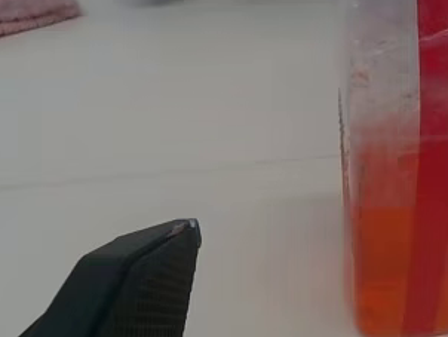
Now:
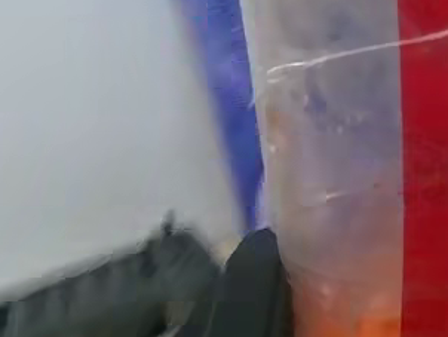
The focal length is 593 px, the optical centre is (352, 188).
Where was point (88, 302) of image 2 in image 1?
out of view
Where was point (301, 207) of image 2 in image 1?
moved
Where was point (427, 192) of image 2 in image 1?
moved
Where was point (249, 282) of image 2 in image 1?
on the gripper
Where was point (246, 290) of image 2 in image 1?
on the gripper
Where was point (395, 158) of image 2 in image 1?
moved
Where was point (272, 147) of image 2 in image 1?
moved
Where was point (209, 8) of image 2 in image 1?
out of view
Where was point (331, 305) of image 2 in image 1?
moved
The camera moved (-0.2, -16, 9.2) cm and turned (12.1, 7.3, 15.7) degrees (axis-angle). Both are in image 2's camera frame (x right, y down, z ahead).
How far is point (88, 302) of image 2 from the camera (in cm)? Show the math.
In image 1: out of view, so can't triangulate
Depth ~ 42.6 cm
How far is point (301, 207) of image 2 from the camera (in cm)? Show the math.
In image 1: it moved, so can't triangulate
Depth ~ 6.9 cm
